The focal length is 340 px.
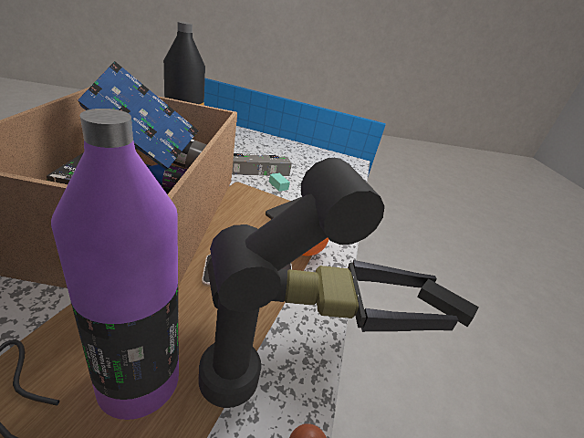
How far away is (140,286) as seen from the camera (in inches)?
10.32

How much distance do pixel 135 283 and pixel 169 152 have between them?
1.397 feet

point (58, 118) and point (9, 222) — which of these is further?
point (58, 118)

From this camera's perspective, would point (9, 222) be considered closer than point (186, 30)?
Yes

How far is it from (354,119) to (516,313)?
1.266 m

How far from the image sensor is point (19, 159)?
540 mm

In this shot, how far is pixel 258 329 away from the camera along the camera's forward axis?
480 millimetres

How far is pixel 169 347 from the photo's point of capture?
334 millimetres

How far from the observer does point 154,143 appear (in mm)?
620

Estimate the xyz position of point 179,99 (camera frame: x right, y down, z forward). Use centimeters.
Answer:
(-24.9, -26.3, 74.7)

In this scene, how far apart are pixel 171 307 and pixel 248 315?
2.80 inches

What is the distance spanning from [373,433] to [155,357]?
94.7 centimetres

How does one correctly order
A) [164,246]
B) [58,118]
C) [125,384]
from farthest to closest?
[58,118]
[125,384]
[164,246]

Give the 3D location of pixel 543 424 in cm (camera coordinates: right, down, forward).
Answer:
(85.0, 69.6, 114.4)

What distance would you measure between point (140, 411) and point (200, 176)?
0.316m

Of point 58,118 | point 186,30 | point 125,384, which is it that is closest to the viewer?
point 125,384

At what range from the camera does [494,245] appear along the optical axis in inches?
81.87

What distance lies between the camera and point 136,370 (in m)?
0.314

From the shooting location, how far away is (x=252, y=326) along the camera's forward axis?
0.339m

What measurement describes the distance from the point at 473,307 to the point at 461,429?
0.893 m

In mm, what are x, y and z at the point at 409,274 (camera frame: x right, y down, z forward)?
(168, 79, 484)

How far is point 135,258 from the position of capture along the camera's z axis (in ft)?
0.804

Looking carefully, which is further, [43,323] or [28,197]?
[43,323]
